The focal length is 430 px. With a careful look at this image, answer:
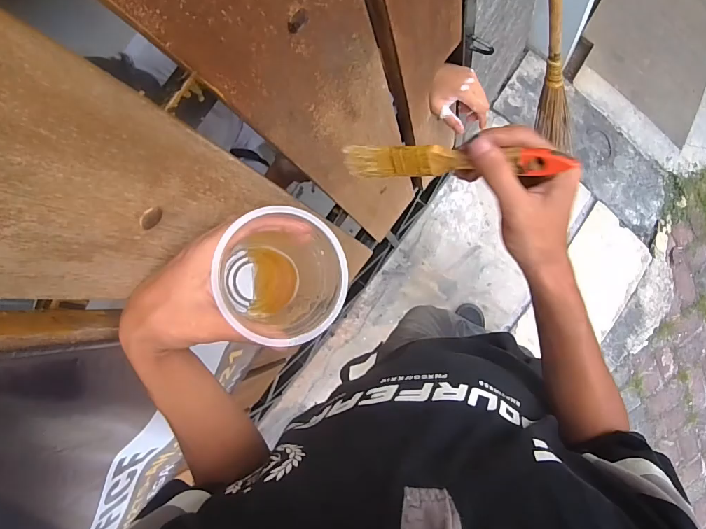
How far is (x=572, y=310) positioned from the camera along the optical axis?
1.010 feet

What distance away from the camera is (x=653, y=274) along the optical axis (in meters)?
1.37

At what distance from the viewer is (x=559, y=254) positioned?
296 mm

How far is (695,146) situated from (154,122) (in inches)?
77.29

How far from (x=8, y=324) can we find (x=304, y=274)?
222 mm

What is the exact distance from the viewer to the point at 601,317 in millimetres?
1367

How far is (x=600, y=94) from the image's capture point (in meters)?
1.40

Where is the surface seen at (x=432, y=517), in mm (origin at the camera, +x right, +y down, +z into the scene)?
(41, 124, 183)

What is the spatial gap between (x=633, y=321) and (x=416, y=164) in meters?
1.48

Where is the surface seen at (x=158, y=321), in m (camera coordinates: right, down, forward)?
(-0.134, 0.039, 0.275)

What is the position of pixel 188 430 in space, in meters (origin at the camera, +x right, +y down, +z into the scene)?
(-0.139, 0.142, 0.330)

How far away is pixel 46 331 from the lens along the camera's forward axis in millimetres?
238

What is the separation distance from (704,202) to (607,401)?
166.9cm

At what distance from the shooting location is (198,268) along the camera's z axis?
0.929 ft

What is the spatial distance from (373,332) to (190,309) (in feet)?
3.87

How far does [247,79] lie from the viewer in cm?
26.0

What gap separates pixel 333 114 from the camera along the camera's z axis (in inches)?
15.72
